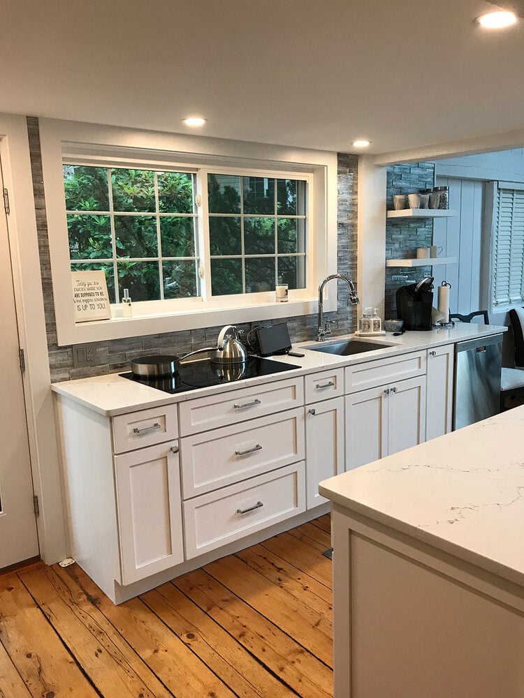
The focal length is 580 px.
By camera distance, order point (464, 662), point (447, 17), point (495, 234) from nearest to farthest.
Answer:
point (464, 662)
point (447, 17)
point (495, 234)

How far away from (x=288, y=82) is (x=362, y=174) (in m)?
1.88

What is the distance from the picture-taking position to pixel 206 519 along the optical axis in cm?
270

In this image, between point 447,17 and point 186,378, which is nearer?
point 447,17

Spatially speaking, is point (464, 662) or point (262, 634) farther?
point (262, 634)

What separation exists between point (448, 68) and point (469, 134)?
1.37 meters

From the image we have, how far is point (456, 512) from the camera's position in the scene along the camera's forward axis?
1301 mm

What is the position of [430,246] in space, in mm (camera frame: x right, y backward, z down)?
(1319, -4578, -809)

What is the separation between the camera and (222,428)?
2705mm

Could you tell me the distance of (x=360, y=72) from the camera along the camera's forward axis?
82.9 inches

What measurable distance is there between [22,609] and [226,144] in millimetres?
2530

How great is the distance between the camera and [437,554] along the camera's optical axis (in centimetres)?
123

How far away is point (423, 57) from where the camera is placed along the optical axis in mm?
1968

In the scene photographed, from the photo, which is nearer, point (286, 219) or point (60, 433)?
point (60, 433)

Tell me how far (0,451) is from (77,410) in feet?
1.56

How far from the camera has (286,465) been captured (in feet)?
9.84

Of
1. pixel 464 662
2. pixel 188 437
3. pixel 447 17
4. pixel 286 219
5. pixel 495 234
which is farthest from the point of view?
pixel 495 234

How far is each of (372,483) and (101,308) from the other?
1.94 meters

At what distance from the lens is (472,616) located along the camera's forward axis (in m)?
1.19

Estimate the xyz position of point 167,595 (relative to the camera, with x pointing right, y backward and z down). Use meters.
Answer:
(-0.42, -2.59, 1.09)

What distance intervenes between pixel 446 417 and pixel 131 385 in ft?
7.37

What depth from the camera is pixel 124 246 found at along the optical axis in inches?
123

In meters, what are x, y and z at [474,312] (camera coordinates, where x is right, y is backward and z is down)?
(1.87, -5.15, -0.32)
